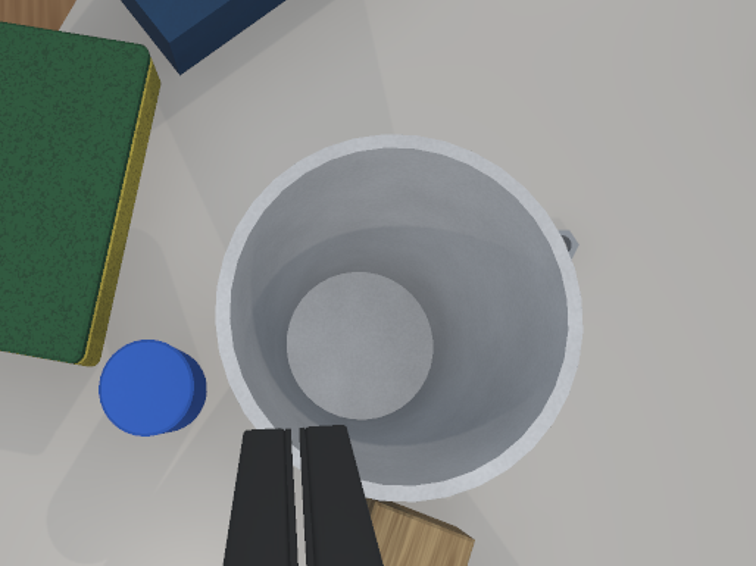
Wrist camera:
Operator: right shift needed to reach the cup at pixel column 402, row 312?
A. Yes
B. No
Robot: A
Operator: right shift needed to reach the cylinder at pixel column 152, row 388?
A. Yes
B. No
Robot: B
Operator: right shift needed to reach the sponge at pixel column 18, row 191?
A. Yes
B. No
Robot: B
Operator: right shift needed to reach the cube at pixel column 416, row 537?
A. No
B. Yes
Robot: B
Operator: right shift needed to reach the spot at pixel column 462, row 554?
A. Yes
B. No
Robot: A
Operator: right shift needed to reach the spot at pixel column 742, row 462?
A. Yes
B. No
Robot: A
